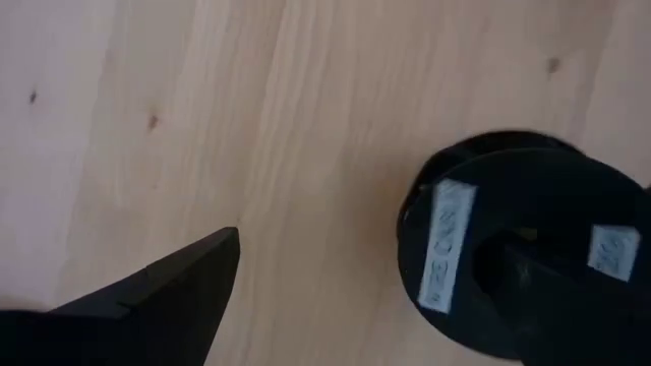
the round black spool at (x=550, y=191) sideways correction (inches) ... 2.1 to the right
